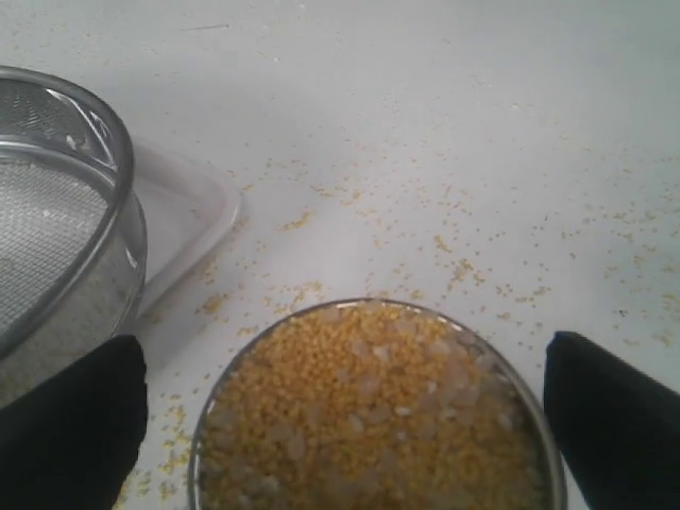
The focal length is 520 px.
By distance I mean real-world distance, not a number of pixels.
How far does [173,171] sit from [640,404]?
223 millimetres

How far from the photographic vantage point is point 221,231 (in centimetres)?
22.9

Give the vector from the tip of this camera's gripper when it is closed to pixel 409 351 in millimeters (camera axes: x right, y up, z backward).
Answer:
(13, 8, 15)

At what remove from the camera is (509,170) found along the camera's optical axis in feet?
0.947

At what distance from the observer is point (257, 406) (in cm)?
9.6

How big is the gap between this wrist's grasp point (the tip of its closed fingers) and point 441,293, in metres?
0.110

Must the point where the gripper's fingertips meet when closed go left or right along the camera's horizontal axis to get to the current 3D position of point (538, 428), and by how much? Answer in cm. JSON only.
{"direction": "right", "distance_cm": 3.5}

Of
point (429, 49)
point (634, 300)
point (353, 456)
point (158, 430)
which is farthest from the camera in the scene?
point (429, 49)

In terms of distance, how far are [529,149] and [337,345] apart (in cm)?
23.9

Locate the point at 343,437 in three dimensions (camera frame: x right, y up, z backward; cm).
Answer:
(0.1, -3.6, -9.3)

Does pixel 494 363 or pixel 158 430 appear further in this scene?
pixel 158 430

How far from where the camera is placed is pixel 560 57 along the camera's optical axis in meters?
0.397

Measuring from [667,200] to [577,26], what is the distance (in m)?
0.233

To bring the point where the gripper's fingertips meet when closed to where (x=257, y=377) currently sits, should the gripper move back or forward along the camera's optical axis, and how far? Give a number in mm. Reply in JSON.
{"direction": "back", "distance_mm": 19}

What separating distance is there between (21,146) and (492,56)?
313 millimetres

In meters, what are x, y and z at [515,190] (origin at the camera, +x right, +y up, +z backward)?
(0.093, 0.021, -0.275)

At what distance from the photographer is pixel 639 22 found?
458 mm

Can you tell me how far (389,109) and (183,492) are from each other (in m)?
0.242

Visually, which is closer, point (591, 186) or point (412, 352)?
point (412, 352)

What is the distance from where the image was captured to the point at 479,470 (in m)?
0.091

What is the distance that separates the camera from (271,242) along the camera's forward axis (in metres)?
0.239

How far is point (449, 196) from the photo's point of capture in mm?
270

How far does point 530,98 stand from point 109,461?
0.329 m

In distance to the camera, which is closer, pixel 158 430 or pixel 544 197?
pixel 158 430

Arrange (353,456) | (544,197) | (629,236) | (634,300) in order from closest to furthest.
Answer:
(353,456), (634,300), (629,236), (544,197)

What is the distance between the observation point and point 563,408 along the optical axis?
110mm

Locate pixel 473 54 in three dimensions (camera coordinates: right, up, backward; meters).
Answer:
(0.101, 0.132, -0.392)
